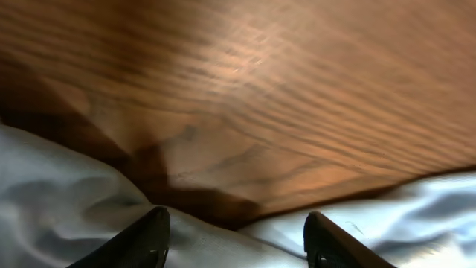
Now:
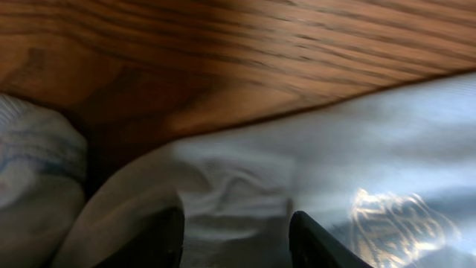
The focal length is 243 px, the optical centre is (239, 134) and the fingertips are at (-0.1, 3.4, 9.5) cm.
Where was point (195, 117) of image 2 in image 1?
[290, 185]
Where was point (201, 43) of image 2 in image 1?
[313, 134]
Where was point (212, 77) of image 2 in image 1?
[313, 157]
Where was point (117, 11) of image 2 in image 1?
[266, 107]
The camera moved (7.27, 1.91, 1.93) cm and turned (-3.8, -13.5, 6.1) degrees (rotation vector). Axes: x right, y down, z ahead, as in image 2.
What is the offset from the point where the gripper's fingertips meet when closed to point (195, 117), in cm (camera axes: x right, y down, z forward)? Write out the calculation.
Same point in image 1: (290, 185)
Lens distortion: small
Corrected for the turn = (290, 185) rotated by (3.8, 13.5, -6.1) degrees = (358, 163)
Disparity in x = 358 - 195 = 163 px
Pixels from centre = 358 - 239 = 119 px
Depth = (focal length * move right - pixels from centre * move ahead) / disparity = (243 * 7.27 - 119 * 1.93) / 163 = (1766.61 - 229.67) / 163 = 1536.94 / 163 = 9.4 cm
Right of the camera = (x - centre x) * depth / focal length = (195 - 239) * 9.4 / 243 = -1.7 cm
Down from the camera = (y - centre y) * depth / focal length = (117 - 134) * 9.4 / 243 = -0.7 cm
Offset = (right, down, depth) - fingertips = (-1.7, -0.7, 9.4) - (-0.1, 3.4, 9.5) = (-1.6, -4.1, -0.1) cm
Between the fingers? no
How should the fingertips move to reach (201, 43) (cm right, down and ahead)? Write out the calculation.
Same point in image 1: (313, 134)
Lens distortion: small
Corrected for the turn = (313, 134) rotated by (3.8, 13.5, -6.1) degrees = (381, 105)
Disparity in x = 381 - 201 = 180 px
Pixels from centre = 381 - 239 = 142 px
Depth = (focal length * move right - pixels from centre * move ahead) / disparity = (243 * 7.27 - 142 * 1.93) / 180 = (1766.61 - 274.06) / 180 = 1492.55 / 180 = 8.3 cm
Right of the camera = (x - centre x) * depth / focal length = (201 - 239) * 8.3 / 243 = -1.3 cm
Down from the camera = (y - centre y) * depth / focal length = (43 - 134) * 8.3 / 243 = -3.1 cm
Offset = (right, down, depth) - fingertips = (-1.3, -3.1, 8.3) - (-0.1, 3.4, 9.5) = (-1.2, -6.5, -1.2) cm
Between the fingers? no
